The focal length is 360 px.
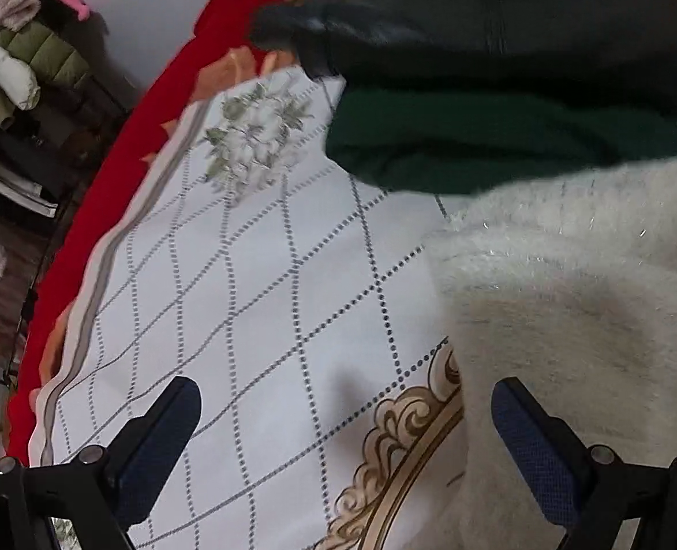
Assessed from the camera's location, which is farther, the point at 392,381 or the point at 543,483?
the point at 392,381

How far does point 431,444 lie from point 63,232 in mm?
1461

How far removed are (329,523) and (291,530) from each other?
27 millimetres

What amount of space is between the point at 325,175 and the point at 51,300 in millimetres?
387

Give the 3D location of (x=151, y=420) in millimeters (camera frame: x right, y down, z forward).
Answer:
(-50, 38, 78)

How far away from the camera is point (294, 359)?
0.223m

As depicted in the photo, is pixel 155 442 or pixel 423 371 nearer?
pixel 155 442

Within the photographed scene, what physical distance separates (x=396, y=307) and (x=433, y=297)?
0.076 feet

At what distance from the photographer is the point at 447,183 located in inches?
8.80

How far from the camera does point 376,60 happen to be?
183 mm

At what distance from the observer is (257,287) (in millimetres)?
257

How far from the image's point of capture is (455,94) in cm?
18.7

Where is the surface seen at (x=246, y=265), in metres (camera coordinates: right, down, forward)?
(-0.072, -0.007, 0.268)

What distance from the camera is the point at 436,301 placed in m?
0.207

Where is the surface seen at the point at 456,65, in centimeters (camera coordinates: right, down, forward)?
(6.8, -12.1, 16.9)

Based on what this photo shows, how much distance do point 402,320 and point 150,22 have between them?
141.0 cm

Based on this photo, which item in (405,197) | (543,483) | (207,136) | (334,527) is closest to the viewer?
(543,483)

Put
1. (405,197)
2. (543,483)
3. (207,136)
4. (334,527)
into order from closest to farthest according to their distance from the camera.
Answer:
(543,483) → (334,527) → (405,197) → (207,136)

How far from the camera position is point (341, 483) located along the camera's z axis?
7.13 inches

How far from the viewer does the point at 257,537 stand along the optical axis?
0.594ft

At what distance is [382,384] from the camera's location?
0.650ft

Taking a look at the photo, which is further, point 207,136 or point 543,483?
point 207,136

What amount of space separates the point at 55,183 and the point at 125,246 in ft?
3.286
